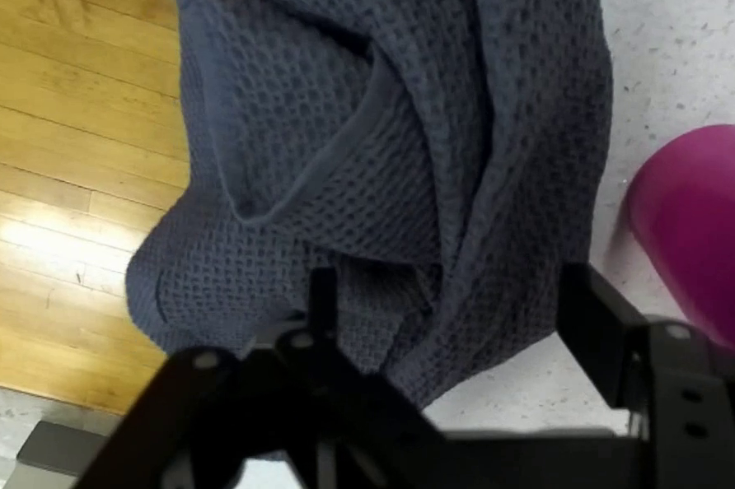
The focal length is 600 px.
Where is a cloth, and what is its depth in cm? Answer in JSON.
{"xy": [398, 86], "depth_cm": 16.3}
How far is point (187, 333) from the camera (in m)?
0.247
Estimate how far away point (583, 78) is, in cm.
17.9
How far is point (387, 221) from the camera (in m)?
0.179
